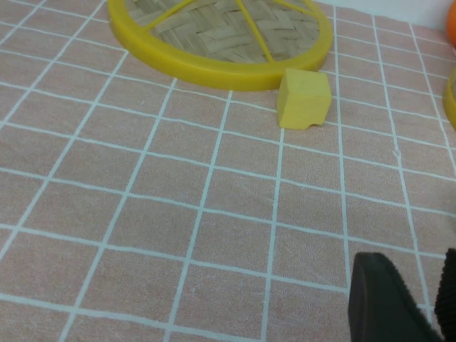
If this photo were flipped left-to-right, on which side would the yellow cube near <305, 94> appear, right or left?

left

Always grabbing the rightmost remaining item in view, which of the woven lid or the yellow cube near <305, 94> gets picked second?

the woven lid

